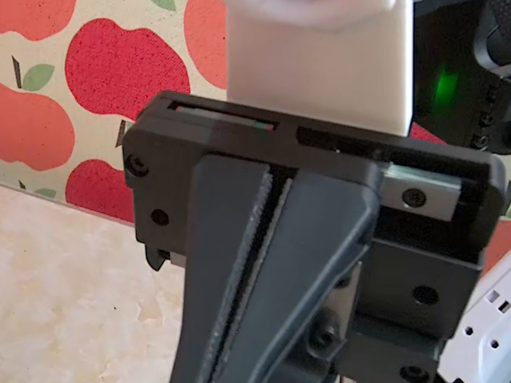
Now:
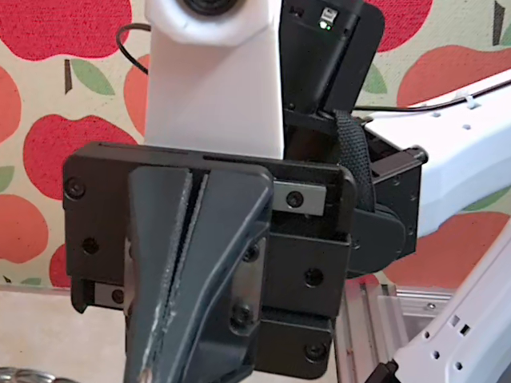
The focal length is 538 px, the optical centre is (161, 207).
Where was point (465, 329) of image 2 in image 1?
[504, 305]
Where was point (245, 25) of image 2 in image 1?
moved
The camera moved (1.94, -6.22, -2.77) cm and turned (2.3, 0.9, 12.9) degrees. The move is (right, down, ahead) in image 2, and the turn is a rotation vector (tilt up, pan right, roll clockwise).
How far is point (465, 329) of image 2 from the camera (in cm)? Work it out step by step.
In image 1: (504, 305)
Lens distortion: small, but non-square pixels can throw off triangulation
Depth by eye ≈ 42.6 cm
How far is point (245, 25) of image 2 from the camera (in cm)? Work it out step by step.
In image 1: it moved, so can't triangulate
Depth by eye ≈ 14.7 cm
